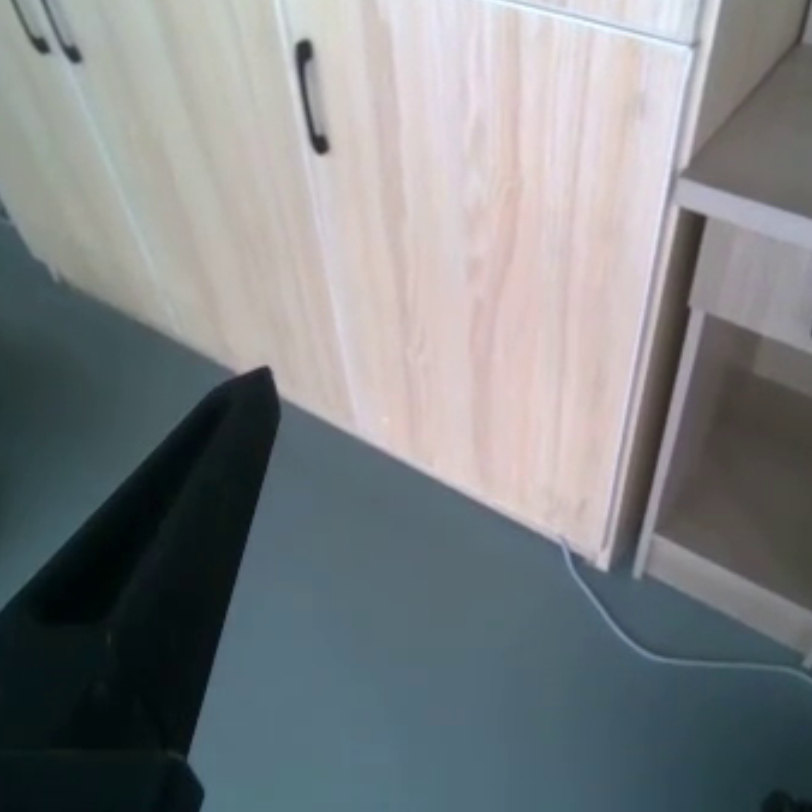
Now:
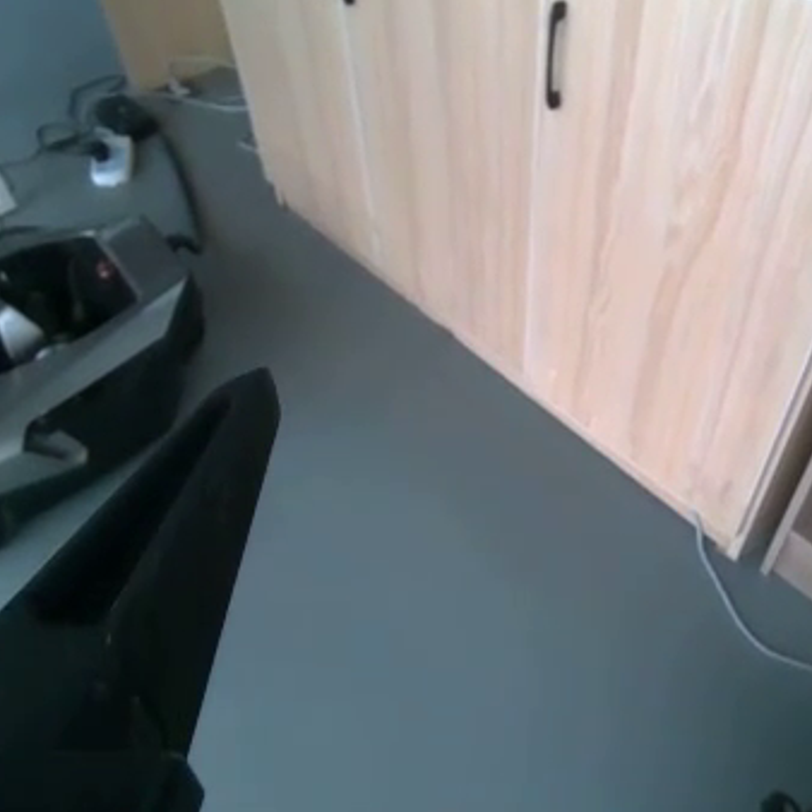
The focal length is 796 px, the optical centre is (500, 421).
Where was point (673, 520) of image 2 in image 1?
[538, 542]
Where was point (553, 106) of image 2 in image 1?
[322, 151]
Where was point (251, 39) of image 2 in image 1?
out of view
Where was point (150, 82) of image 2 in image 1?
out of view
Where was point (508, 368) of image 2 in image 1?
[339, 420]
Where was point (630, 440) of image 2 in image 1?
[478, 474]
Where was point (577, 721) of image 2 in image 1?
[480, 782]
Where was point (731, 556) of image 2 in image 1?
[601, 567]
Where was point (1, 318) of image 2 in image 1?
out of view
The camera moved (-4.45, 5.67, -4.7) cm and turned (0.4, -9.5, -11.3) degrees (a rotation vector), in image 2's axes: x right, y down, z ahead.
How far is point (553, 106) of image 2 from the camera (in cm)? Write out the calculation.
In image 1: (322, 151)
Lens distortion: small
With the camera's turn undone = (322, 151) rotated by (-0.4, 9.5, 11.3) degrees = (510, 146)
Parallax in x = 510 - 553 = -43 px
Pixels from centre = 510 - 500 = 10 px
Depth = (focal length · move right - pixels from centre · move ahead) / parallax = (796 · (-4.45) - 10 · (-4.7)) / (-43) = (-3542.2 - (-47)) / (-43) = -3495.2 / (-43) = 81.3 cm
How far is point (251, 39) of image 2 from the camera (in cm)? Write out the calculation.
In image 1: out of view, so can't triangulate
Depth by eye ≈ 118.1 cm
